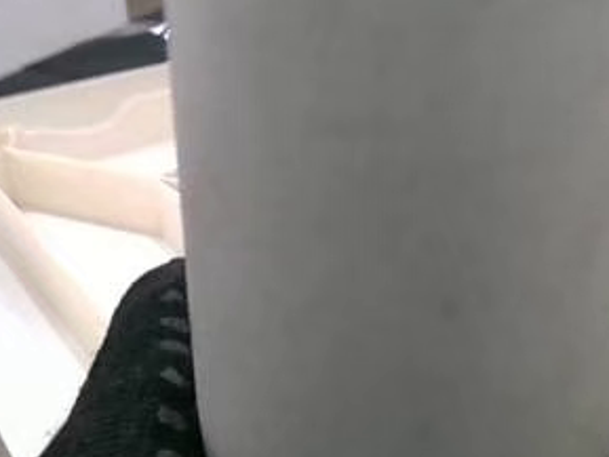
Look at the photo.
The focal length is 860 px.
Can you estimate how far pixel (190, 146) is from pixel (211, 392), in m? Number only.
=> 0.018
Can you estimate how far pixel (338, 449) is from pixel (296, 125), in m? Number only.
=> 0.022
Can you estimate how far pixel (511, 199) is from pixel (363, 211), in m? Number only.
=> 0.009
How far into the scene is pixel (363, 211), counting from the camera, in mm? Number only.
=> 52
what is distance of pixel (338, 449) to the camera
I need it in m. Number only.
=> 0.057
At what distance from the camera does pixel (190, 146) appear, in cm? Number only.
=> 5.9
